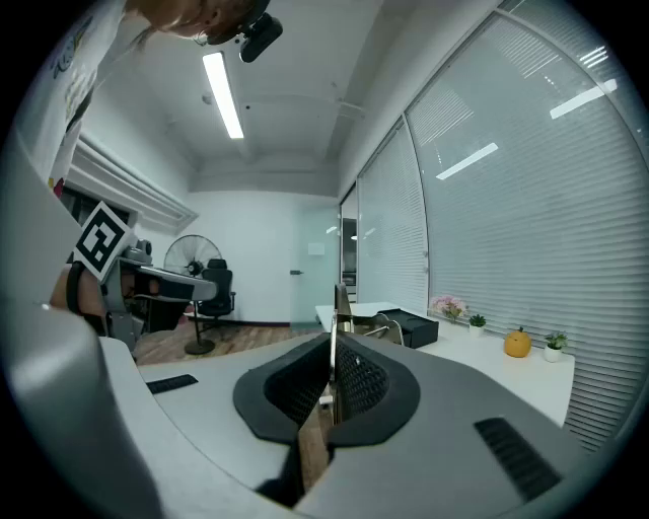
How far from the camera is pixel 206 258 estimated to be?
1.634m

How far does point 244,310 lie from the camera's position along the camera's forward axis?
2.397 meters

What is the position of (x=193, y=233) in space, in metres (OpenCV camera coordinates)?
(-2.624, -0.426, 2.381)

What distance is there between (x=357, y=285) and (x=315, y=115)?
2.708m

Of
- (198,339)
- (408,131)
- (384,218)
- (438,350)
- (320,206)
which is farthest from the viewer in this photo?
(320,206)

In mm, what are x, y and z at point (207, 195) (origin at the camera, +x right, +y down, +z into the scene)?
(-2427, -1215, 2475)

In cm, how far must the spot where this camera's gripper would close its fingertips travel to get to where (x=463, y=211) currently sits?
85.1

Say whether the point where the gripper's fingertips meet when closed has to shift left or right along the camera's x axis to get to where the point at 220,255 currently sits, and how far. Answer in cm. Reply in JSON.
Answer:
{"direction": "left", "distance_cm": 141.6}

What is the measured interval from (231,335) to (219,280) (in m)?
0.884

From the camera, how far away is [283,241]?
262.1 centimetres

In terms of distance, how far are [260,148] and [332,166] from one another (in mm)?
1544

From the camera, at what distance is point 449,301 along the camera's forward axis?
579 mm

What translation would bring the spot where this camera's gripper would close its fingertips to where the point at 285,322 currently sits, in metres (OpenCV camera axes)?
(-0.742, 1.127, 2.382)

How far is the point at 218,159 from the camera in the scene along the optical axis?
2.566 metres

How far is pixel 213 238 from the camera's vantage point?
243.4 cm

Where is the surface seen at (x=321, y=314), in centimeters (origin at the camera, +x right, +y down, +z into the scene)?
(-3.8, 35.3, 87.3)

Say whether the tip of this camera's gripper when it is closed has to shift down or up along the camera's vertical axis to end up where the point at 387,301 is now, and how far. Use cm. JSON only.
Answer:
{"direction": "down", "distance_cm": 33.0}

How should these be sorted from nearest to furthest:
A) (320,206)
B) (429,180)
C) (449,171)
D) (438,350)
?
(438,350) → (449,171) → (429,180) → (320,206)

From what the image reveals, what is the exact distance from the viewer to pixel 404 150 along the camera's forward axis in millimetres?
1004

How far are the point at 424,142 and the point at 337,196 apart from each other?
2215mm

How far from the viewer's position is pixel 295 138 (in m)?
2.427

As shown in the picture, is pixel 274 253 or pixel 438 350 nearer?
pixel 438 350

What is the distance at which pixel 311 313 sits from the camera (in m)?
2.572

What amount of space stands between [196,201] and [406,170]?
11.768 ft

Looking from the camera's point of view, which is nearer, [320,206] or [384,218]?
[384,218]

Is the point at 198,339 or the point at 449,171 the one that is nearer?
the point at 449,171

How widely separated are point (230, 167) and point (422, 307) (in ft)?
12.531
